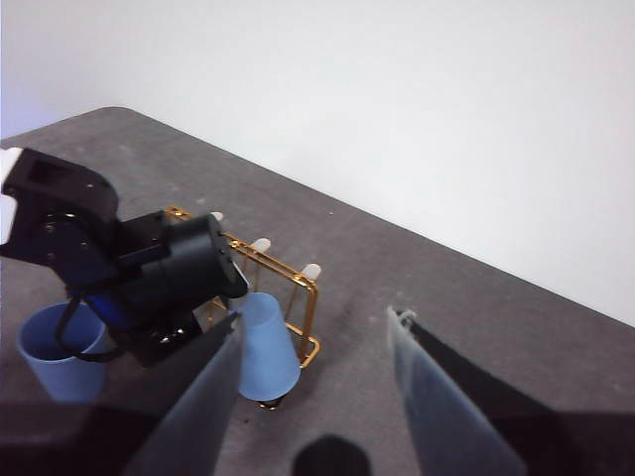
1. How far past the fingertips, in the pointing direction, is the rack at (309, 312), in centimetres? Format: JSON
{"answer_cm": 35.0}
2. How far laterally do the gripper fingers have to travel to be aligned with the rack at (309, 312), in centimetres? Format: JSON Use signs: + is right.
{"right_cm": -1.9}
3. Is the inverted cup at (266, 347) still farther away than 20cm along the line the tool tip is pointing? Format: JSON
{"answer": true}
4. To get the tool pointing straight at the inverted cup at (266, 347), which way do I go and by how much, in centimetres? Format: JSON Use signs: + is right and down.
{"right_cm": -6.3, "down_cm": 21.6}
